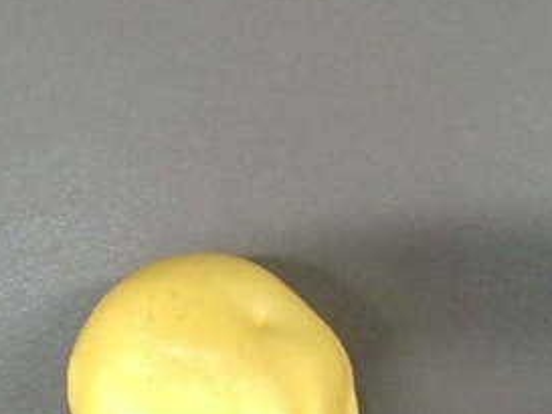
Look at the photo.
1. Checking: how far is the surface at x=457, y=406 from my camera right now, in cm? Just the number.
17.5
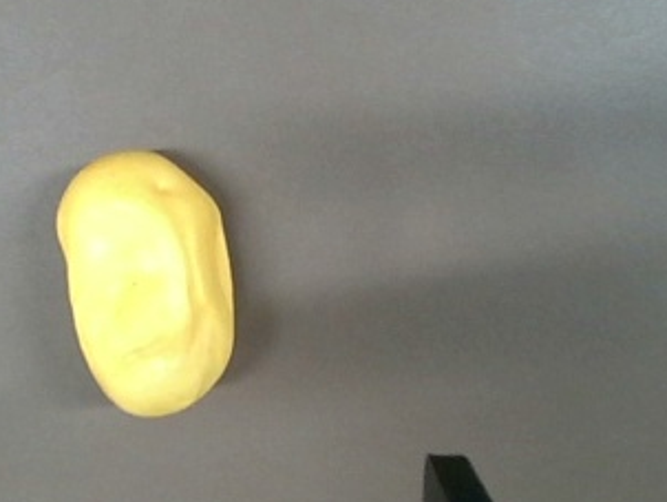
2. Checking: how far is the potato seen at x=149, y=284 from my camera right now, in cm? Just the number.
27.8
